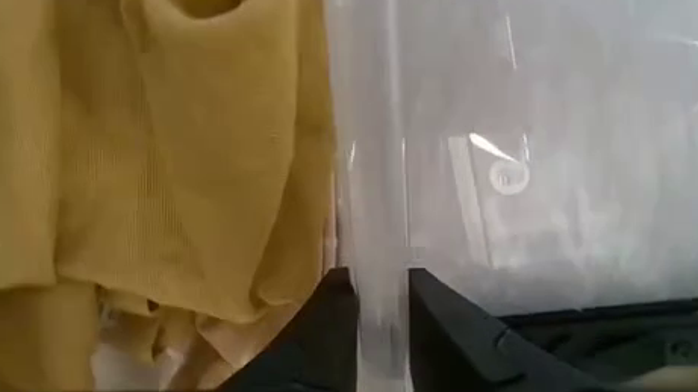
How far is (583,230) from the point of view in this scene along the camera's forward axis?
9.63 inches

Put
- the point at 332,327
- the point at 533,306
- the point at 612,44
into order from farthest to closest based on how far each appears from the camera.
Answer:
the point at 533,306, the point at 612,44, the point at 332,327

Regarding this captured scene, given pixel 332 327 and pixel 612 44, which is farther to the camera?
pixel 612 44

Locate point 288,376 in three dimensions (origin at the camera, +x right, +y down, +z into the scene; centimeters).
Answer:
(-0.8, 2.3, 6.1)

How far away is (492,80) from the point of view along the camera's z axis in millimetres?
228

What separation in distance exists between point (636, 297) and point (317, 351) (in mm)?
241

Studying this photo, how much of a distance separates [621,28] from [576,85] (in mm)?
28

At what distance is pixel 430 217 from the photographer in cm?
25.6

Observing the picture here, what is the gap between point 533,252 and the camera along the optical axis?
0.25 metres

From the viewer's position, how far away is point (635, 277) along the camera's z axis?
0.25 m

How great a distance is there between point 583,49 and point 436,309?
0.593 feet

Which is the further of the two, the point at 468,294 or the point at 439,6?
the point at 468,294

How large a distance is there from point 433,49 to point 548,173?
81 millimetres

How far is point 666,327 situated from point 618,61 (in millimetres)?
133

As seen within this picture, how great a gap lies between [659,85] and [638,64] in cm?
1.3

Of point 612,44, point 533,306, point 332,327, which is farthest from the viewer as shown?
point 533,306

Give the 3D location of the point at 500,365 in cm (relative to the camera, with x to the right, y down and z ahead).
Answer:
(2.0, 2.2, 6.4)

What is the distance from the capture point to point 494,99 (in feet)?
0.76

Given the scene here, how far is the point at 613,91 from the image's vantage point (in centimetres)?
22.1

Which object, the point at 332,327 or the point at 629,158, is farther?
the point at 629,158

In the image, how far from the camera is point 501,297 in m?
0.26

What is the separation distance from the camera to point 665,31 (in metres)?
0.21

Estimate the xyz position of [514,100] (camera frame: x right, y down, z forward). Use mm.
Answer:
(76, -44, 230)
